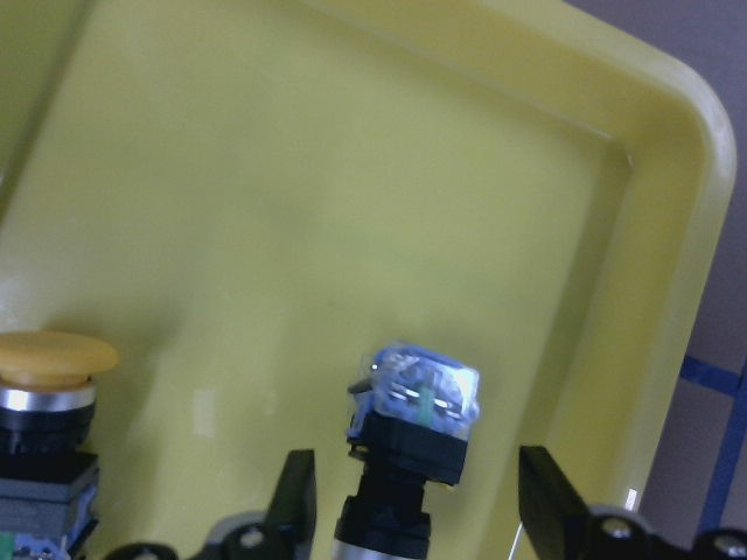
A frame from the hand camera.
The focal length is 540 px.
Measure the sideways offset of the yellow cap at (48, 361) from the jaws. Around 10.8 cm left.
